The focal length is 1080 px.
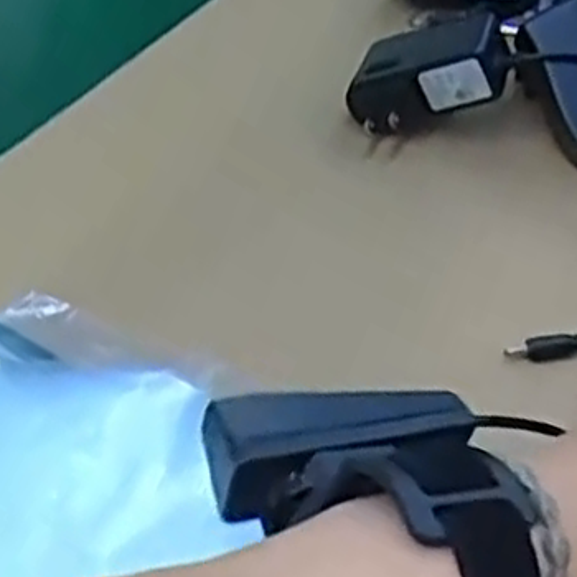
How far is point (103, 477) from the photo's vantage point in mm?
395

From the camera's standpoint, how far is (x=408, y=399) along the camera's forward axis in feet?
0.993

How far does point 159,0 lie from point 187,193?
431 millimetres

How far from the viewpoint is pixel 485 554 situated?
0.794 feet

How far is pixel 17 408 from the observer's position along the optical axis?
1.363ft

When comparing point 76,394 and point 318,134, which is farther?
point 318,134

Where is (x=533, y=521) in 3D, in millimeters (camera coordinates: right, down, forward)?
(56, 54, 251)

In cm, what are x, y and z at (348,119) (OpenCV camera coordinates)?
(2.9, -8.1, 51.4)

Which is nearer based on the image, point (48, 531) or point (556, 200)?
point (48, 531)

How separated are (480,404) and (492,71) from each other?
0.158 meters

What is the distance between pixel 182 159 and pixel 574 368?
209mm

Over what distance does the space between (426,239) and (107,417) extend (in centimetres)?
17.1

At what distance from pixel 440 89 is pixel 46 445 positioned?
237mm

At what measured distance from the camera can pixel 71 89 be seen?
99.2 cm

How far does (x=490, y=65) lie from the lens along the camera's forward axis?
18.92 inches

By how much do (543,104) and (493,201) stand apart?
53 mm

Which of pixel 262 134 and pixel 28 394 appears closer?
pixel 28 394

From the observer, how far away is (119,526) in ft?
1.251

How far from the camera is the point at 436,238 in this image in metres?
0.492

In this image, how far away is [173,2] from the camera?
0.884 meters

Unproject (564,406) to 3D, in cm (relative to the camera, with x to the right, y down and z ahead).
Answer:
(10.3, 4.4, 40.7)
